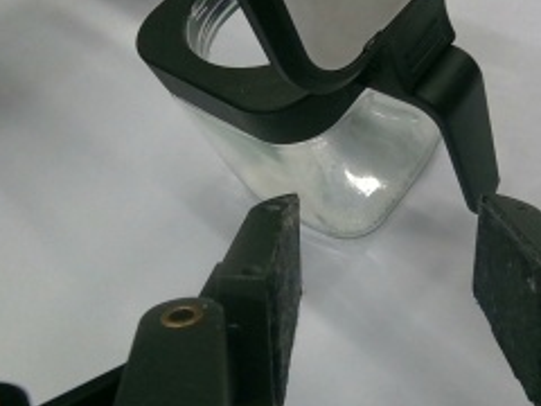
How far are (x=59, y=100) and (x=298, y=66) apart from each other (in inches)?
9.99

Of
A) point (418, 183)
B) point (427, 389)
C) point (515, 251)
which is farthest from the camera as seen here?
point (418, 183)

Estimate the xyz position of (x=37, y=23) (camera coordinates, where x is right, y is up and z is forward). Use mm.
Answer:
(-158, 124, 368)

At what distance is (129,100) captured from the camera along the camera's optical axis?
28.6 centimetres

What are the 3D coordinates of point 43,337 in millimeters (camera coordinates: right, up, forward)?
(-94, -57, 225)

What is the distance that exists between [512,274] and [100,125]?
250mm

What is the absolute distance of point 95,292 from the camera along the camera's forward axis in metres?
0.226

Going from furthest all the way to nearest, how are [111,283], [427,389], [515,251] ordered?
[111,283], [427,389], [515,251]

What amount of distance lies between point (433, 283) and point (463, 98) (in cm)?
7.3

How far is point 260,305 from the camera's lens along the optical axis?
0.070 metres

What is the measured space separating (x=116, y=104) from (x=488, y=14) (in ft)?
0.662

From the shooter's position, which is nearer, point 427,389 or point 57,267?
point 427,389

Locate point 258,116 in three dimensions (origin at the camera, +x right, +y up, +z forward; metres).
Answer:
(-0.003, 0.022, 0.124)

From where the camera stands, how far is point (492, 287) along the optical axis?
0.295 feet

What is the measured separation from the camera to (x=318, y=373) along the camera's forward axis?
0.167 m

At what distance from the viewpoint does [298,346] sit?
0.175 meters

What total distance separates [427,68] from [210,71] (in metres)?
0.058

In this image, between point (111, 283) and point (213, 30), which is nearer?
point (213, 30)

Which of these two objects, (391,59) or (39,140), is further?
(39,140)

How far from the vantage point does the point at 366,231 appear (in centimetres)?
18.7

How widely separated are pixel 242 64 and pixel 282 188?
0.306 ft

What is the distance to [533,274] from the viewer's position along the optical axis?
0.072 m

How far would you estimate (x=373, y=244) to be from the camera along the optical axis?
18.3cm
